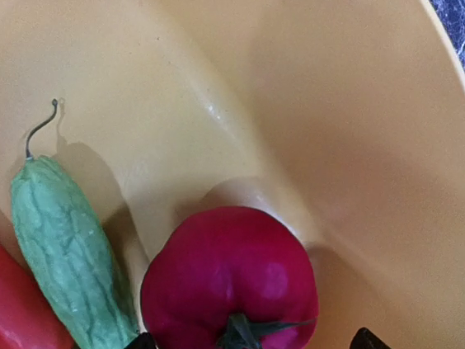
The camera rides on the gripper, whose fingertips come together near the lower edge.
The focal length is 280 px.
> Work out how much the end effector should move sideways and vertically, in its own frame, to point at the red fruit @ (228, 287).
0.9 centimeters left / 2.2 centimeters up
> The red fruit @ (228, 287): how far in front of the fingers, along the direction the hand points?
around 0.9 centimeters
